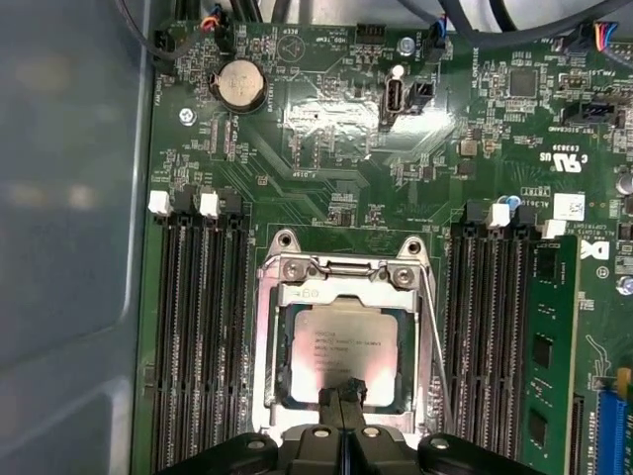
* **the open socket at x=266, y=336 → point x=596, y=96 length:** 17.9cm.
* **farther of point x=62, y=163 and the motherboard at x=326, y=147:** The motherboard at x=326, y=147.
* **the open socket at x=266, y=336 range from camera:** 16.9cm.
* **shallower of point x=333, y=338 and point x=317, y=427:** Point x=317, y=427.
